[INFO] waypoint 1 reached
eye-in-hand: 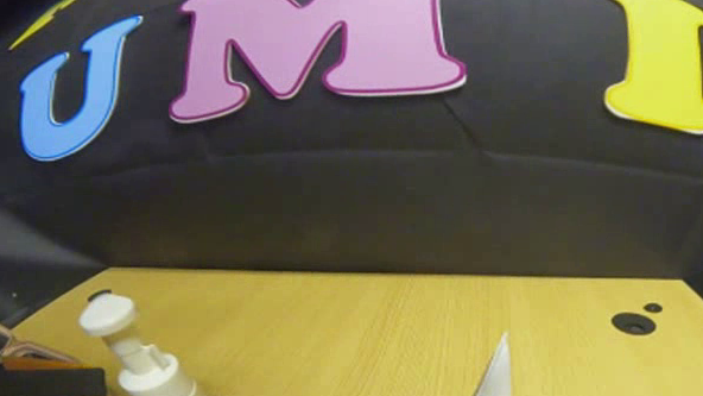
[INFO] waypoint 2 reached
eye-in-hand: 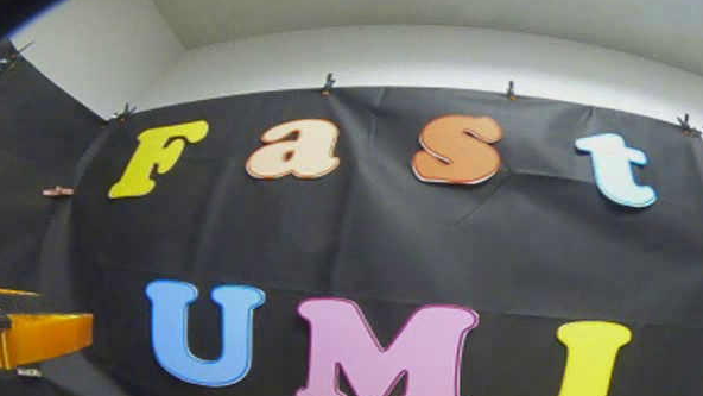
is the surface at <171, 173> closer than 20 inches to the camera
Nope
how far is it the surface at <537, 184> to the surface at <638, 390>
22 inches
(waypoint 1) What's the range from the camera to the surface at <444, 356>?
11 inches
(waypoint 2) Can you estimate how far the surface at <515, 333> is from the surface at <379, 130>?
23 inches
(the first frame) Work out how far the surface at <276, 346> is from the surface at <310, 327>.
2 inches
